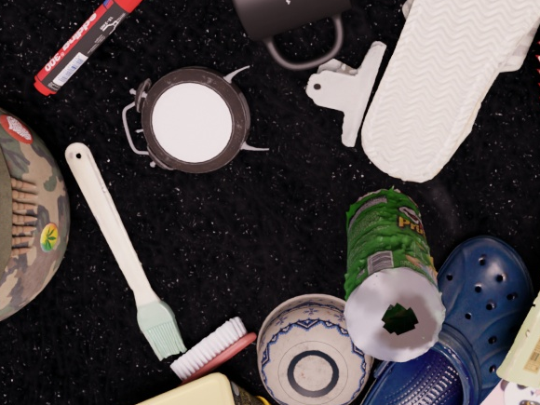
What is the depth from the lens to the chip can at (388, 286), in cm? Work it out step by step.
Edges: (367, 194), (405, 362)
True span across the view ≈ 14.0 cm
Span in pixels = √((405 - 367)² + (362 - 194)²) = 172 px
Focal length ≈ 850 px
Depth = focal length × true span / span in pixels = 850 × 14.0 / 172 = 69.2 cm
